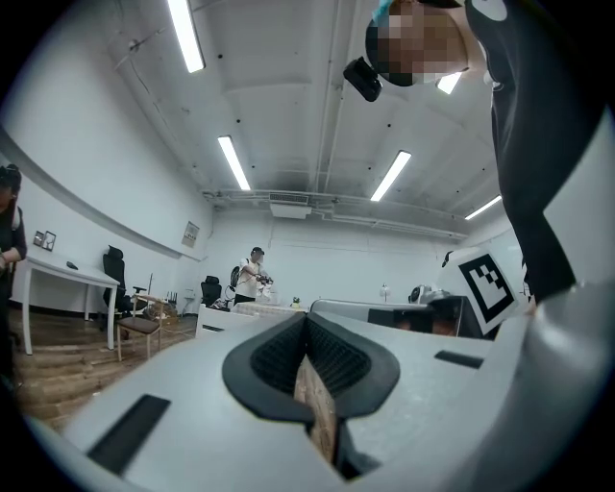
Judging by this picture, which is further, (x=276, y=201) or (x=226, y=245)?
(x=226, y=245)

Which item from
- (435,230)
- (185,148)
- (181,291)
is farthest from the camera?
(435,230)

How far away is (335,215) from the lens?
3.25 metres

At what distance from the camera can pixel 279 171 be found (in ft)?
9.53

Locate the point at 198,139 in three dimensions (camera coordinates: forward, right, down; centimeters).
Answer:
(191.4, -194.1, -188.0)

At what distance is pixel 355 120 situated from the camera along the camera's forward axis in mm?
1879

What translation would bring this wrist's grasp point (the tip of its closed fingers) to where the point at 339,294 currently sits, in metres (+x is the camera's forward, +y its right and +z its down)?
(3.120, 0.779, 1.140)

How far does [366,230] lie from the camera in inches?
147.89

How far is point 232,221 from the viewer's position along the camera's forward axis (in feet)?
12.11

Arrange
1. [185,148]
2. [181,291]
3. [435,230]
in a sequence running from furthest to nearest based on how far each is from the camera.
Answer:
1. [435,230]
2. [181,291]
3. [185,148]

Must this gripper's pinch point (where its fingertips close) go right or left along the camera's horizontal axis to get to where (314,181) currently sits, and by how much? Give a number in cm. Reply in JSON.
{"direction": "right", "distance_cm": 18.2}

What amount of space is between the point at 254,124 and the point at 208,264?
130.34 inches

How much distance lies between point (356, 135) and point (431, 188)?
8.675ft

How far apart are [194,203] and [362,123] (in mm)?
3806

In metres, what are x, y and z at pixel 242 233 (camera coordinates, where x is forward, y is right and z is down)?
(3.598, -1.655, -0.253)

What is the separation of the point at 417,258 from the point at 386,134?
3.35m

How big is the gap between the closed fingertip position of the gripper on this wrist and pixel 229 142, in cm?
234.8

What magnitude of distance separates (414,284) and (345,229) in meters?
2.48

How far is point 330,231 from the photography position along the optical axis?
3712 mm

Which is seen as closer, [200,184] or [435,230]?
[200,184]

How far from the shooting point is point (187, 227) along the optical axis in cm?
270.6

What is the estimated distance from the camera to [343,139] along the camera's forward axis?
225.8 centimetres

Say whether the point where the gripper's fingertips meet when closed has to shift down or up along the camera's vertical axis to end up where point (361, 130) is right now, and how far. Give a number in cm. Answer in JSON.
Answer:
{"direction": "up", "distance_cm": 201.6}

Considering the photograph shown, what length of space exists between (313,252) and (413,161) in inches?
122.10

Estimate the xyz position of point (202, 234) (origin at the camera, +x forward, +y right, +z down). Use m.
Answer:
(3.236, -2.648, -0.222)

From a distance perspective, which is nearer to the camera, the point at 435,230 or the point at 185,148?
the point at 185,148

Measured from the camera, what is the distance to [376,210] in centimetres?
377.2
